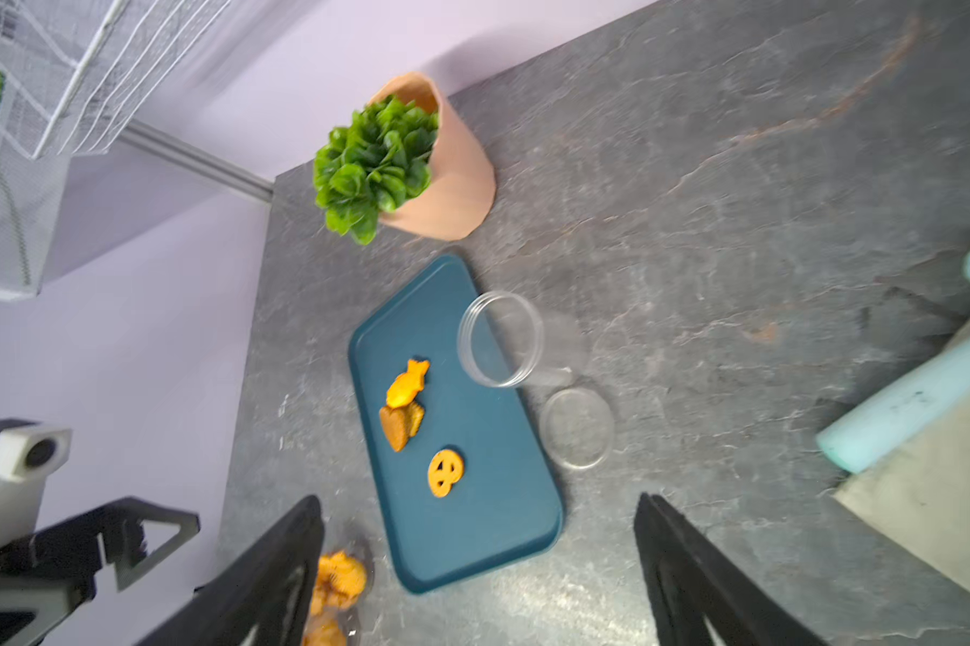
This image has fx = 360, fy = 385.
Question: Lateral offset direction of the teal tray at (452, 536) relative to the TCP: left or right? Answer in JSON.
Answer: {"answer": "left"}

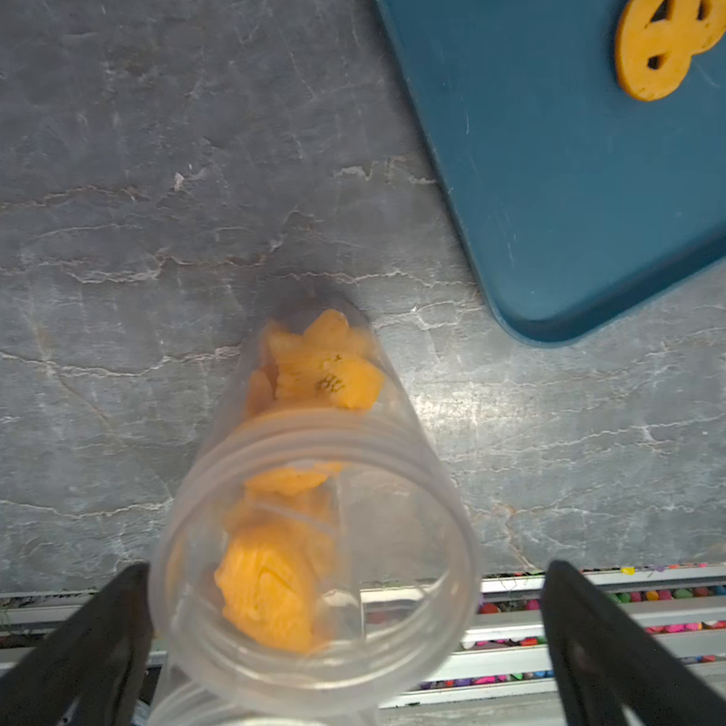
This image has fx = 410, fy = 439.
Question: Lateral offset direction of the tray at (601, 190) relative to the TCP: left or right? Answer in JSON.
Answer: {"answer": "right"}

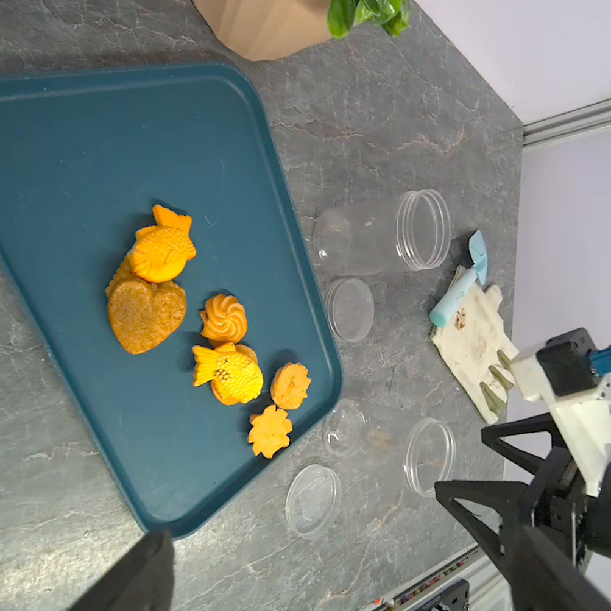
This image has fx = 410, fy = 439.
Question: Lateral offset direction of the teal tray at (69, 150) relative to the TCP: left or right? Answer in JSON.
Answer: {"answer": "left"}

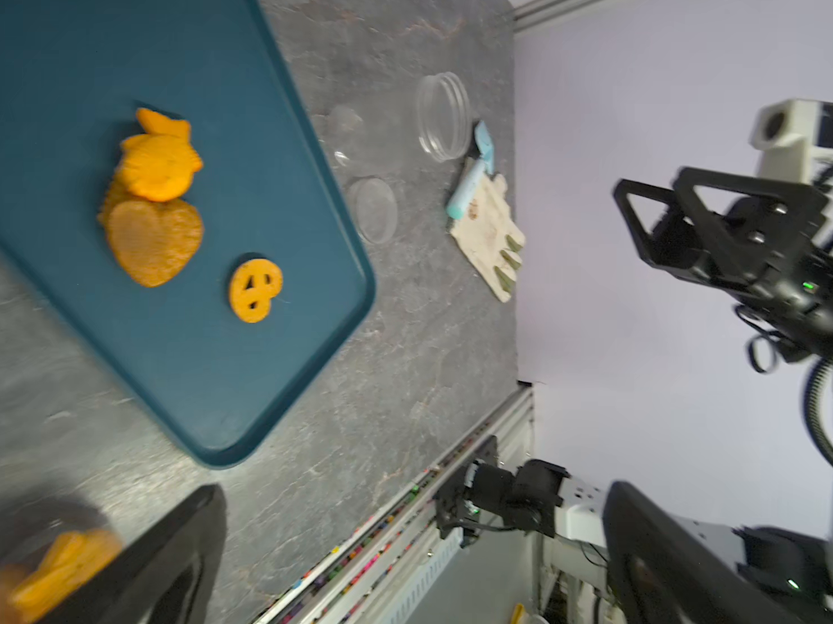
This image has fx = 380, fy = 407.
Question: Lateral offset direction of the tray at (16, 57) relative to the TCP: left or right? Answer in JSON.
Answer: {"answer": "left"}

